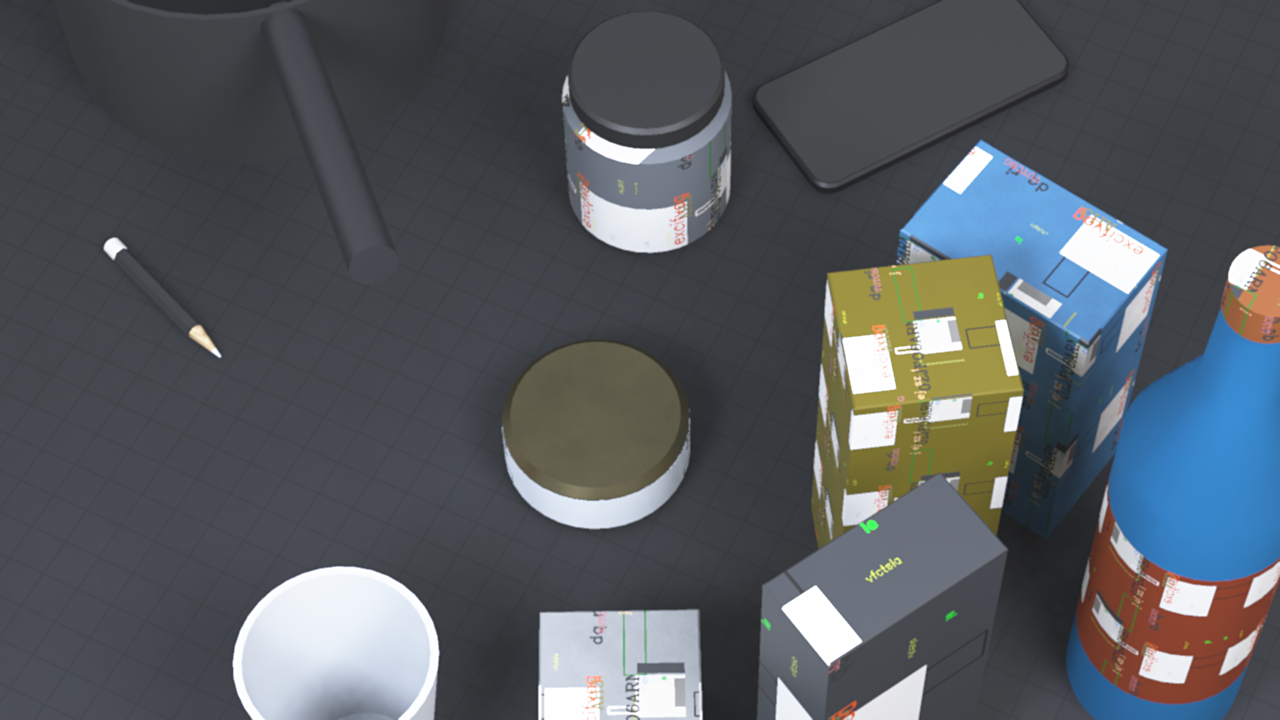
Which is at a greater distance from the camera, the spot at pixel (965, 76) or the bottle at pixel (1189, 524)? -> the spot at pixel (965, 76)
If you measured from the camera, how much farther would the phone at pixel (907, 88) be than the spot at pixel (343, 630) (metres)? -> 0.2 meters
how far away is the can at pixel (596, 434) from the spot at pixel (434, 417)
Measure in metres. -> 0.1 meters
What's the z-distance of the can at pixel (596, 434) from the camera (metres)? -> 1.2 meters
How far into the scene is the pencil at pixel (158, 293), counting from the camera (metres)? -> 1.3 meters
Please compute the straight-line distance between the spot at pixel (740, 14) and the pencil at pixel (158, 293). Measure in metres. -> 0.3 meters
Distance of the spot at pixel (434, 417) from the lens (metres)? -> 1.3 meters
